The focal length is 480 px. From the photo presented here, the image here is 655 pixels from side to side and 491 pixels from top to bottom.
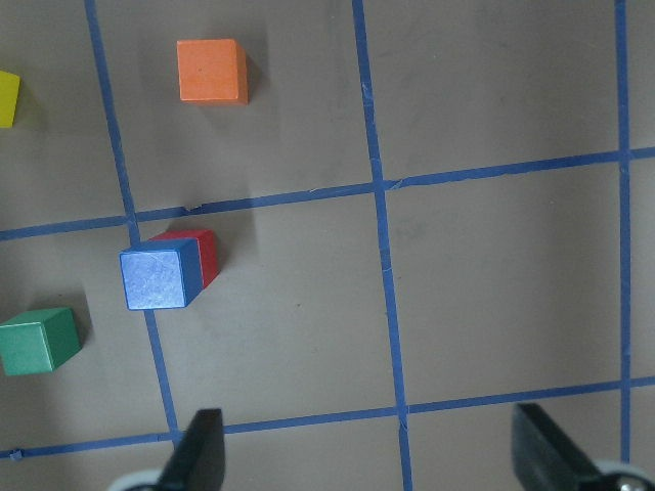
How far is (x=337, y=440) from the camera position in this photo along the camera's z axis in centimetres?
51.2

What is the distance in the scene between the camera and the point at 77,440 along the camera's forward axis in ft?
1.69

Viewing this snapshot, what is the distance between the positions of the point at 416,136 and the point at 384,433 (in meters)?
0.31

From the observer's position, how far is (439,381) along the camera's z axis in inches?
19.60

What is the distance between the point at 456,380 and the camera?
19.58 inches

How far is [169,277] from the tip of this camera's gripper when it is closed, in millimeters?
259

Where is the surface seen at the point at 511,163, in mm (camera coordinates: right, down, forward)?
(173, -79, 454)

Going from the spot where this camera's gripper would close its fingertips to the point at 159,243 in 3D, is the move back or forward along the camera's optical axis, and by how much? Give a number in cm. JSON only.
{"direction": "forward", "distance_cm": 24.0}

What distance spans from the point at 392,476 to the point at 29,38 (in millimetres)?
568

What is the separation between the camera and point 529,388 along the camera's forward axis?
19.63 inches

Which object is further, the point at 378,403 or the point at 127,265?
the point at 378,403

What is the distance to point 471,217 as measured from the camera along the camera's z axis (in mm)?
465

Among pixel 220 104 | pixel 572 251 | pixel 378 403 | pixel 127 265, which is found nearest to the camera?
pixel 127 265

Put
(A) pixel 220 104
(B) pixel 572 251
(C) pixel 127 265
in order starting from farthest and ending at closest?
1. (B) pixel 572 251
2. (A) pixel 220 104
3. (C) pixel 127 265

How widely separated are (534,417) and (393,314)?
35.3cm

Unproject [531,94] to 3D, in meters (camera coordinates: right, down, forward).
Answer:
(0.188, -0.141, 0.442)

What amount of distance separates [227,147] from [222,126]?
0.067 ft

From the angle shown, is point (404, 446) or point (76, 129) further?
point (404, 446)

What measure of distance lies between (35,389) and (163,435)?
0.14m

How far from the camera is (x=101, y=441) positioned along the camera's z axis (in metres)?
0.51

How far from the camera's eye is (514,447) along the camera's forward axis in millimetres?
145

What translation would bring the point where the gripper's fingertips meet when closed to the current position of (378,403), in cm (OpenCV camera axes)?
(3.9, 10.9, 34.3)

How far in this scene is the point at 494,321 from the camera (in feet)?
1.59

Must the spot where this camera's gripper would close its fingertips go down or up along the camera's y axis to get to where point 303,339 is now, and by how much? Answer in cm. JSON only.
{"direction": "down", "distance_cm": 3.9}

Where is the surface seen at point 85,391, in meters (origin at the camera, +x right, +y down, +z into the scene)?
(-0.258, 0.154, 0.503)

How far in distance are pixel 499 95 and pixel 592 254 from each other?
0.18 m
